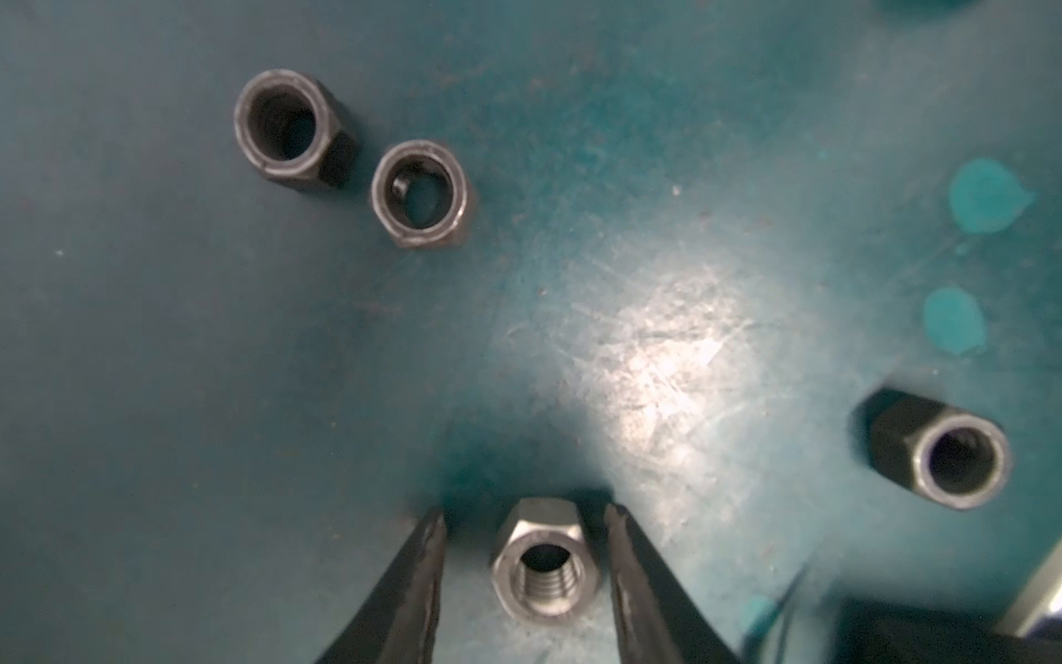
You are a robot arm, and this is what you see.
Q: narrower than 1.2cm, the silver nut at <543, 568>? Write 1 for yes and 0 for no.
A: 0
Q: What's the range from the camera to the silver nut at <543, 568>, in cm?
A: 9.3cm
